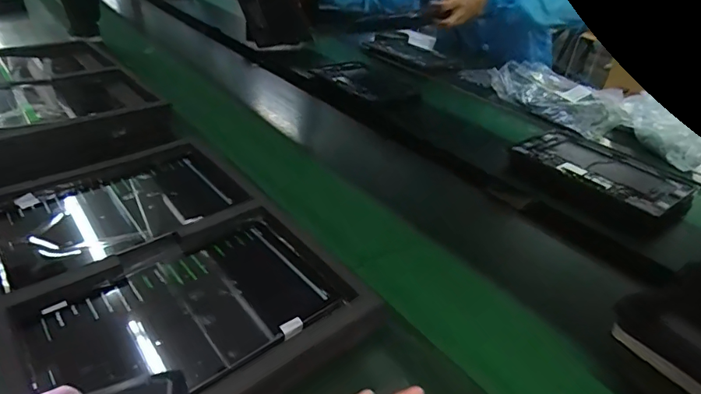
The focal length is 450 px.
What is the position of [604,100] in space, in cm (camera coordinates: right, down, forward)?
(57.0, -21.8, 101.5)

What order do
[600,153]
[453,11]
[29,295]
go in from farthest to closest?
1. [453,11]
2. [600,153]
3. [29,295]

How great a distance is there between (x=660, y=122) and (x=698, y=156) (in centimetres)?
9.2

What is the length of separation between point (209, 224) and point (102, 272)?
0.122m

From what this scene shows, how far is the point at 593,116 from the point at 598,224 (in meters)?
0.401

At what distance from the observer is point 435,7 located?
105.1 centimetres

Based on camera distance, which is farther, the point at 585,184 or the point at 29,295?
the point at 585,184

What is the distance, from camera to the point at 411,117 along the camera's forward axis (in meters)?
1.151

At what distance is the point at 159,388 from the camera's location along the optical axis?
0.719ft

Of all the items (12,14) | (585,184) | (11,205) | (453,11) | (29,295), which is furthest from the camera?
(12,14)

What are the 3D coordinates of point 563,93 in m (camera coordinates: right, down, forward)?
(0.495, -0.242, 1.051)

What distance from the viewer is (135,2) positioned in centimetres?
250.5

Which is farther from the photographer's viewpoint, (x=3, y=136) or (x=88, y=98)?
(x=88, y=98)

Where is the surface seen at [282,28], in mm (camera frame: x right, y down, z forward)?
(-243, -602, 1613)

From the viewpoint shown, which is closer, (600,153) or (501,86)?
(600,153)

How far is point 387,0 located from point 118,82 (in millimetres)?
1065

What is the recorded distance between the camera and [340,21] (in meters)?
1.642

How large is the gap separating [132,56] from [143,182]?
2.222 feet

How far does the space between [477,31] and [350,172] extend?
0.776 meters

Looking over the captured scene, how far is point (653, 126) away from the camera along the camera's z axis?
0.875 m

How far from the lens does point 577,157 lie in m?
0.801

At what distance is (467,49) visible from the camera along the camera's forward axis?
5.460 ft

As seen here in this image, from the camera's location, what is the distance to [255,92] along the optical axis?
48.44 inches
